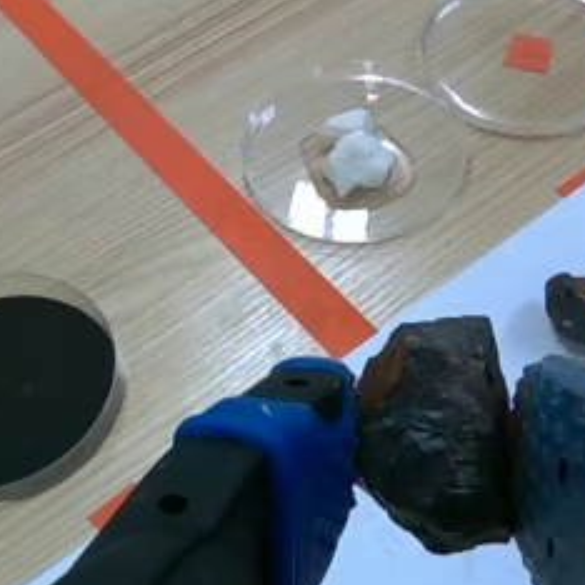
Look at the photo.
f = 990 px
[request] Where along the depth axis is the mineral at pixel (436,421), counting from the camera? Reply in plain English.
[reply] The depth of the mineral at pixel (436,421) is 13.9 cm.
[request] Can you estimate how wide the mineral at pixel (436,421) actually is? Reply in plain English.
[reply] The mineral at pixel (436,421) measures 2.2 cm across.
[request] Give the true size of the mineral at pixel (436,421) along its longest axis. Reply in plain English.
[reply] Along its longest axis, the mineral at pixel (436,421) measures 3.4 cm.
